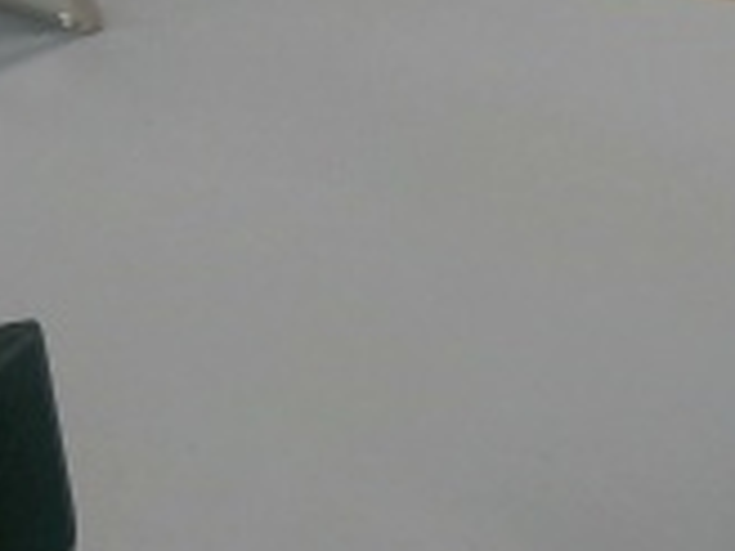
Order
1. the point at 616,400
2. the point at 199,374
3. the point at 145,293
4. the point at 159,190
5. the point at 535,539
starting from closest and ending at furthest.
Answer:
the point at 535,539
the point at 616,400
the point at 199,374
the point at 145,293
the point at 159,190

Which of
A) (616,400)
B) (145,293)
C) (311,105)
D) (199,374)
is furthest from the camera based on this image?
(311,105)

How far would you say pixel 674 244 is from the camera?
26.2cm

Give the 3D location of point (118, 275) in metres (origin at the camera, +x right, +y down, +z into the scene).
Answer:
(-0.068, 0.001, 0.284)

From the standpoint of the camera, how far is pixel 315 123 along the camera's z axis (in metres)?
0.348

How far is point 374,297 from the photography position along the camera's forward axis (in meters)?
0.259

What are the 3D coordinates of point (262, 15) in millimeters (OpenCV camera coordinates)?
(-43, -111, 441)

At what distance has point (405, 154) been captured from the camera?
0.322 metres

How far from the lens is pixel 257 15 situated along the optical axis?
442 mm

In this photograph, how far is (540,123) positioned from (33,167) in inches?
6.68

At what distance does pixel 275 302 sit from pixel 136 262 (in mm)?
49

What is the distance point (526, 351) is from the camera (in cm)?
23.2

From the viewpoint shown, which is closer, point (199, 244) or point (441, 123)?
point (199, 244)

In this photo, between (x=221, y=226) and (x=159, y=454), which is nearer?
(x=159, y=454)

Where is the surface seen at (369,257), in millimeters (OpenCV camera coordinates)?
(2, -5, 275)

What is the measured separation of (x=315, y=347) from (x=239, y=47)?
0.677ft

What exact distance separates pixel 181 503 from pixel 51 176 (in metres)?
0.167

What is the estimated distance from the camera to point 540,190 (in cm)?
29.3

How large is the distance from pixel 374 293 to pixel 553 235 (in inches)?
2.13

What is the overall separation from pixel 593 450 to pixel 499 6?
0.268 m

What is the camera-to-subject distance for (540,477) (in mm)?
197

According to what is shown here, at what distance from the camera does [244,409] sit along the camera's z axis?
0.750 feet

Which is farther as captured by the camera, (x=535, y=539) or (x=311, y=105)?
(x=311, y=105)
